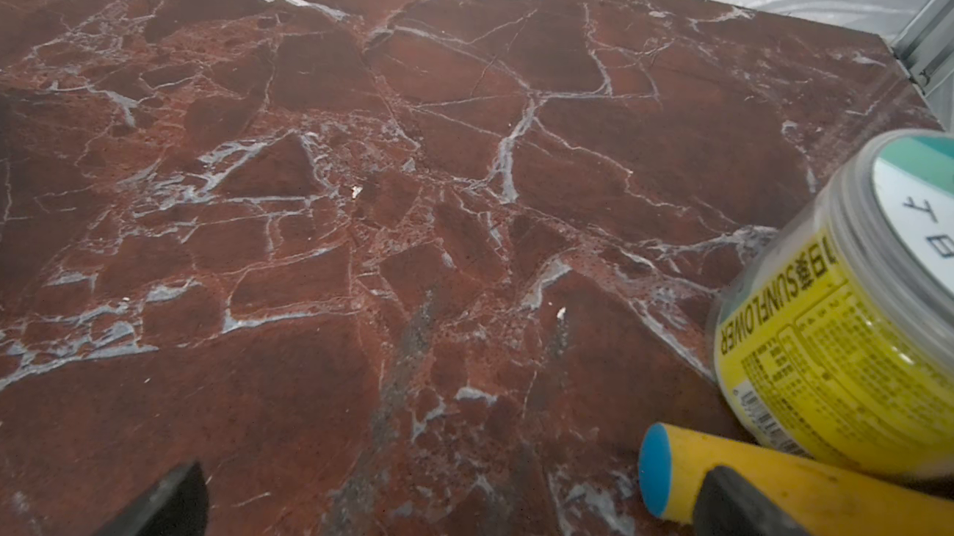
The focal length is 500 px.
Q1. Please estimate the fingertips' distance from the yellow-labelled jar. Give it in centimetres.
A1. 12.8

